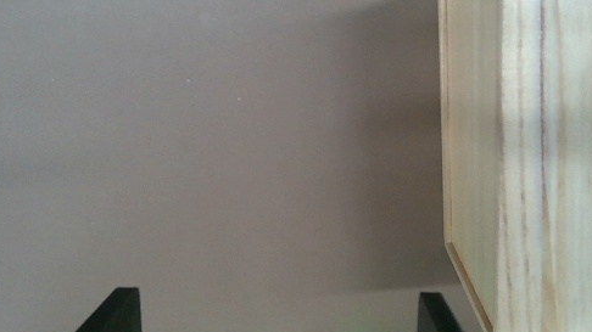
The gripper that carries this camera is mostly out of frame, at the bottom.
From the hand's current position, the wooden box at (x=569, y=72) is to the right.
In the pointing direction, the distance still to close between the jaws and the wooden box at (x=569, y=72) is 201 mm.
